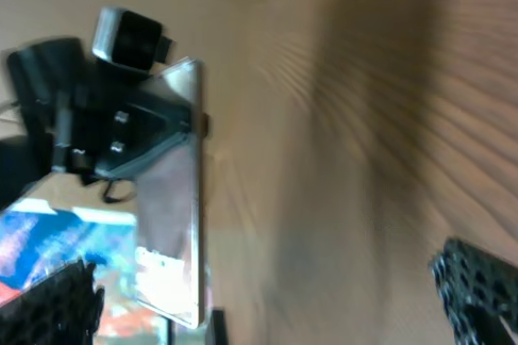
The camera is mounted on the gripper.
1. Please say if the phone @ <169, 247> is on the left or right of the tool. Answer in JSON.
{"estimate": "left"}
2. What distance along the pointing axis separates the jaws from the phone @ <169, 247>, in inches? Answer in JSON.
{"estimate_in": 4}
